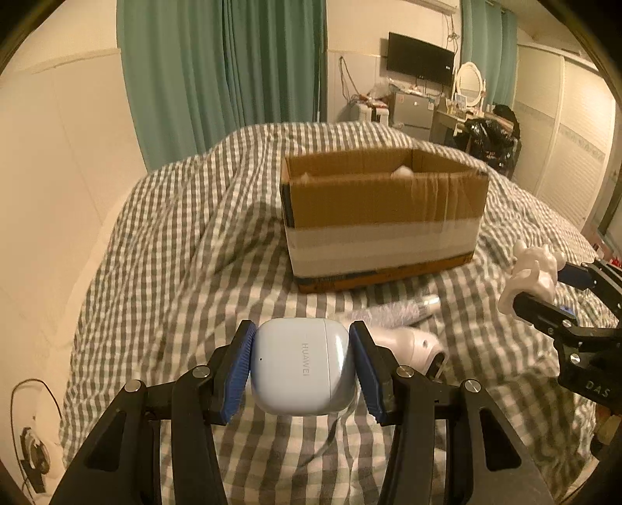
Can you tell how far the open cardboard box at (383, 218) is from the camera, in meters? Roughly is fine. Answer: 0.19
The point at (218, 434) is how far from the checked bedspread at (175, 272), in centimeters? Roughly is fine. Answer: 27
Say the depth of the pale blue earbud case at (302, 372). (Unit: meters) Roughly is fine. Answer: 0.09
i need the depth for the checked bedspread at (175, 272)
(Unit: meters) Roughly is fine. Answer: 0.34
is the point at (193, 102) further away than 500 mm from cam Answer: Yes.
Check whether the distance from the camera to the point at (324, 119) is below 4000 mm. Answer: Yes.
